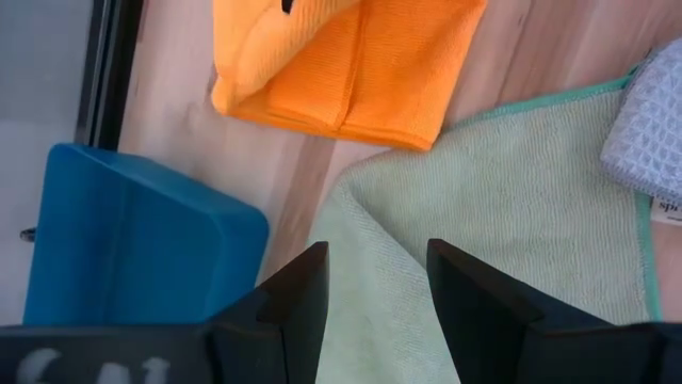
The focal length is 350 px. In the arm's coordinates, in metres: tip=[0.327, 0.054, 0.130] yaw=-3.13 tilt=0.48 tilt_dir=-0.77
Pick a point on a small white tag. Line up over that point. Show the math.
Small white tag: at (666, 212)
Going straight down, the gripper lands at: (427, 220)
Error right in the image ~ 0.129 m
Error up in the image ~ 0.009 m
Image right, in the arm's axes = (cos(yaw), sin(yaw)) = (cos(-3.13), sin(-3.13)) = (-1.000, -0.012)
Image up, in the arm's axes = (-sin(yaw), cos(yaw)) = (0.012, -1.000)
Move = error right * image right + error up * image up = 0.129 * (-1.000, -0.012) + 0.009 * (0.012, -1.000) = (-0.129, -0.011) m
New position = tip + move = (0.327, 0.054) + (-0.129, -0.011) = (0.198, 0.043) m
Distance to move = sqrt((-0.129)**2 + (-0.011)**2) = 0.129 m
Lined up before the move (within 0.02 m)? 0.129 >= 0.02, so no
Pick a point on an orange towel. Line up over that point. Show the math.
Orange towel: at (339, 69)
Going straight down, the gripper lands at: (427, 220)
Error right in the image ~ -0.056 m
Error up in the image ~ 0.101 m
Image right, in the arm's axes = (cos(yaw), sin(yaw)) = (cos(-3.13), sin(-3.13)) = (-1.000, -0.012)
Image up, in the arm's axes = (-sin(yaw), cos(yaw)) = (0.012, -1.000)
Move = error right * image right + error up * image up = -0.056 * (-1.000, -0.012) + 0.101 * (0.012, -1.000) = (0.057, -0.100) m
New position = tip + move = (0.327, 0.054) + (0.057, -0.100) = (0.384, -0.046) m
Distance to move = sqrt(0.057**2 + (-0.100)**2) = 0.115 m
Lined up before the move (within 0.02 m)? 0.115 >= 0.02, so no
